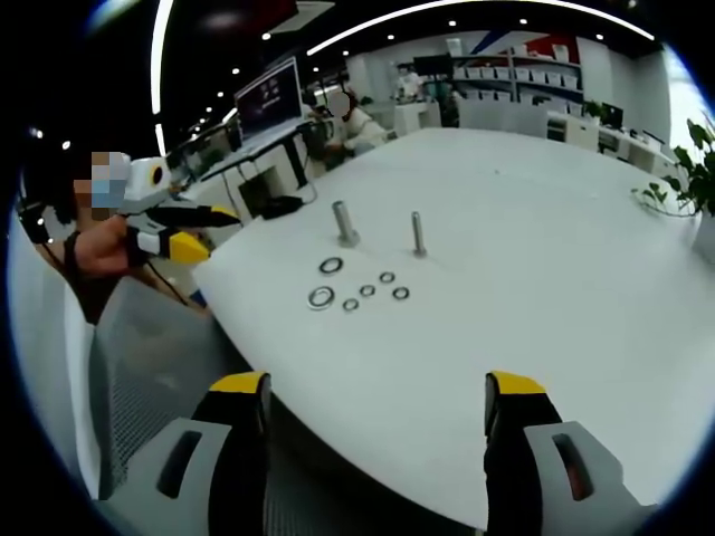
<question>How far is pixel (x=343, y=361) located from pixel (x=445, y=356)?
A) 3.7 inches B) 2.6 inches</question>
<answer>A</answer>
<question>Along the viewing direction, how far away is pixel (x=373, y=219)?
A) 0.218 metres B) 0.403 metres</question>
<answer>B</answer>
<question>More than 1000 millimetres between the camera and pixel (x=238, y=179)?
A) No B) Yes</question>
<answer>B</answer>
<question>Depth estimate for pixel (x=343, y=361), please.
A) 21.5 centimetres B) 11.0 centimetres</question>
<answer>A</answer>
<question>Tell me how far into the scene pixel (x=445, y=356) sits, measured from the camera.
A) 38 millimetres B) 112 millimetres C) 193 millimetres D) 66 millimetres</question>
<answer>C</answer>
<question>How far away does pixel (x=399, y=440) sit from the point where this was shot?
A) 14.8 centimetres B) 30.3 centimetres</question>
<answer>A</answer>
